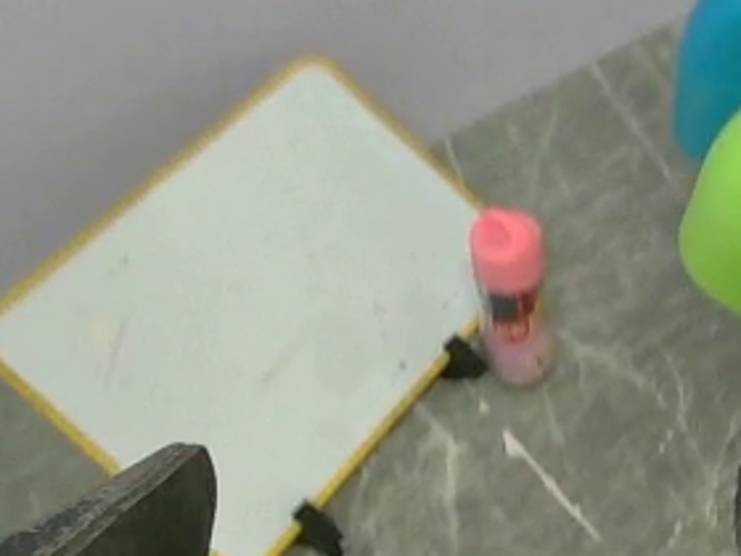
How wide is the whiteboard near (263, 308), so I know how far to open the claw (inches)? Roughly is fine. 8 inches
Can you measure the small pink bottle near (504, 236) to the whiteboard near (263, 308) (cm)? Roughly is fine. 16 centimeters
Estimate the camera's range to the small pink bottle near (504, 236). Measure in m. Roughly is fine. 0.59 meters
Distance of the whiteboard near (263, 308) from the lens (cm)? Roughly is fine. 64 centimeters
